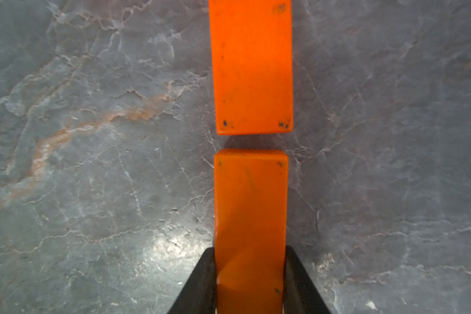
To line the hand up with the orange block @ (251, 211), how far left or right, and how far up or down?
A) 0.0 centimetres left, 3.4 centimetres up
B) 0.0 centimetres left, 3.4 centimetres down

A) 0.0 centimetres left, 3.4 centimetres up

